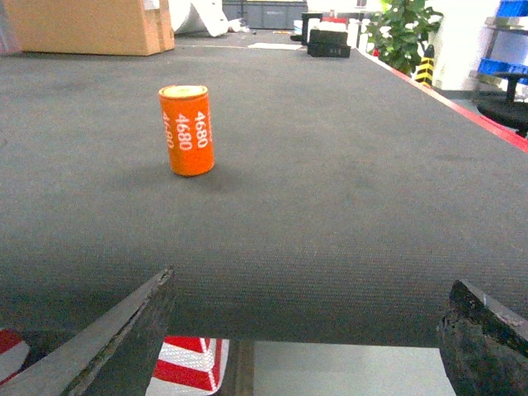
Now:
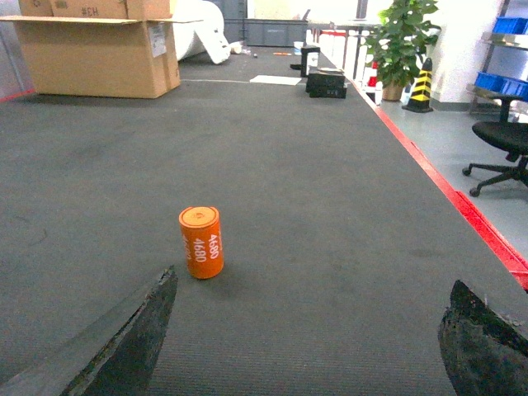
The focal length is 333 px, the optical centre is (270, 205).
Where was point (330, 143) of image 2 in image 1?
[335, 85]
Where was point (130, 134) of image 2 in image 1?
[117, 77]
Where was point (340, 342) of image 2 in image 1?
[359, 229]
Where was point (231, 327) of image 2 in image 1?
[221, 214]
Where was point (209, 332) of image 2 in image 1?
[194, 219]
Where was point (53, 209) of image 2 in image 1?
[19, 125]
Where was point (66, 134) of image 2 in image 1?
[47, 76]
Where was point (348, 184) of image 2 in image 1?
[357, 111]
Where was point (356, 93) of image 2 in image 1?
[361, 55]
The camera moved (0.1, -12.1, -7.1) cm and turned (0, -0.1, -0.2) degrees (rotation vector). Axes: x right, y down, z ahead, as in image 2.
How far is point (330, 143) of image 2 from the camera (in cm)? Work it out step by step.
Same point in image 1: (335, 85)
Lens distortion: small
Corrected for the turn = (335, 85) rotated by (0, 0.1, 0.2) degrees = (336, 85)
Parallax in y = 85 - 143 = -58 px
Pixels from centre = 85 - 205 = -120 px
Depth = (focal length · move down - pixels from centre · move ahead) / parallax = (333 · (-12.1) - (-120) · (-7.1)) / (-58) = (-4029.3 - 852) / (-58) = -4881.3 / (-58) = 84.2 cm
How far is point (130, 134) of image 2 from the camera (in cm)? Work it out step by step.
Same point in image 1: (117, 77)
Lens distortion: small
Corrected for the turn = (117, 77) rotated by (0, 0.1, 0.2) degrees = (118, 77)
Parallax in y = 77 - 134 = -57 px
Pixels from centre = 77 - 205 = -128 px
Depth = (focal length · move down - pixels from centre · move ahead) / parallax = (333 · (-12.1) - (-128) · (-7.1)) / (-57) = (-4029.3 - 908.8) / (-57) = -4938.1 / (-57) = 86.6 cm
